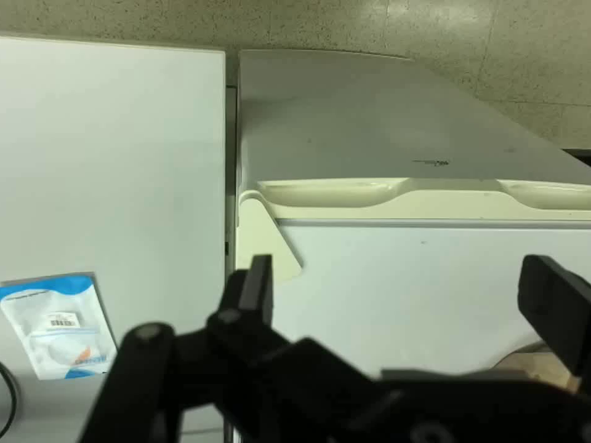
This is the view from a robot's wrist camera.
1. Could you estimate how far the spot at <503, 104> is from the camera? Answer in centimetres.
The camera is 142.9 centimetres from the spot at <503, 104>.
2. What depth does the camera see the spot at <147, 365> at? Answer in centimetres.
The spot at <147, 365> sits about 9.8 centimetres away.
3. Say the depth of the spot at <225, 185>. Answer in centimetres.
Estimated at 62.6 centimetres.
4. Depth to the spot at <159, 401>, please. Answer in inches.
Estimated at 3.5 inches.
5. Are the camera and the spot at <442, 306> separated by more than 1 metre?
no
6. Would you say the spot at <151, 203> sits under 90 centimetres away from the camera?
yes
